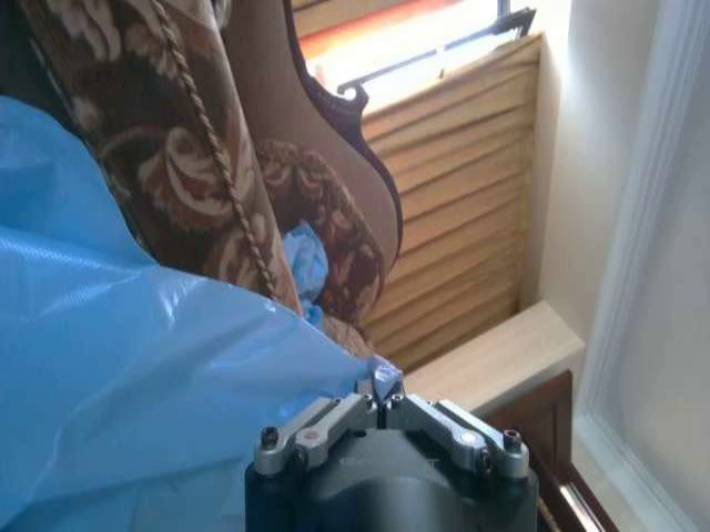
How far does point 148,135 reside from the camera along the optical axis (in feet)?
1.742

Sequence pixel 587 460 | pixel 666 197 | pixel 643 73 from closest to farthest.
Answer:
pixel 643 73
pixel 666 197
pixel 587 460

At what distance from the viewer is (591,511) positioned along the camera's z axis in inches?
107.84

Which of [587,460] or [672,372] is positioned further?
[587,460]

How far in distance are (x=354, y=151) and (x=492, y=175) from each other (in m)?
1.529

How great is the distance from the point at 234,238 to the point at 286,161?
0.715m

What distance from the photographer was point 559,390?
8.742 ft

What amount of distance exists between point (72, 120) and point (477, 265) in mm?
3075

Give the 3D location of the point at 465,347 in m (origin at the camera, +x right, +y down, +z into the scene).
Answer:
(0.900, 0.490, 3.066)

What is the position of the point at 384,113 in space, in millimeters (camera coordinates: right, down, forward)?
(166, -778, 2387)

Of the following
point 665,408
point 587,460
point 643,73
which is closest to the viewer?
point 643,73

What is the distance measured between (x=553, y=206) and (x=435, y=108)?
1.114 metres

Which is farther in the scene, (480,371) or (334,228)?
(480,371)

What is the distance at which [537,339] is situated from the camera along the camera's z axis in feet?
9.555

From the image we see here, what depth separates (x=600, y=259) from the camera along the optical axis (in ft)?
8.057

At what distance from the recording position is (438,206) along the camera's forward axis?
9.325ft

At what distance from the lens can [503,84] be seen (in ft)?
8.570

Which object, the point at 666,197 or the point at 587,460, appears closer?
the point at 666,197

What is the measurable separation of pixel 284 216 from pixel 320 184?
7.00 inches

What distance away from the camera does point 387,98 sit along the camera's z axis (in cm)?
235.2

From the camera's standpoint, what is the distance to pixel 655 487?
2745 mm

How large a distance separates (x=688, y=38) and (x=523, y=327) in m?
1.776

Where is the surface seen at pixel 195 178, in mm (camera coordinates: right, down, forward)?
(-265, -111, 585)
